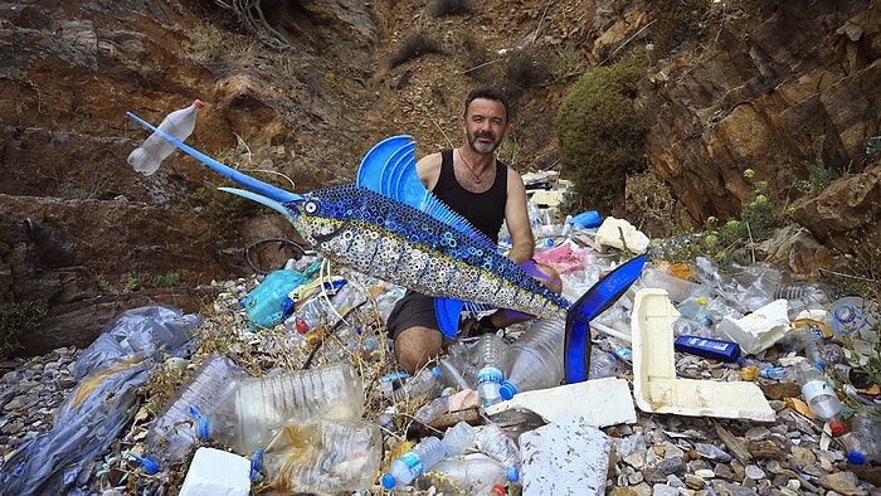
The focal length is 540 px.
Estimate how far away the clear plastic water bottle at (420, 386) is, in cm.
276.1
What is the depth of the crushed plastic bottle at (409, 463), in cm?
209.0
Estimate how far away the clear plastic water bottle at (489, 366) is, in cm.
283.7
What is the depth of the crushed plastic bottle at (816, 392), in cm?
245.5
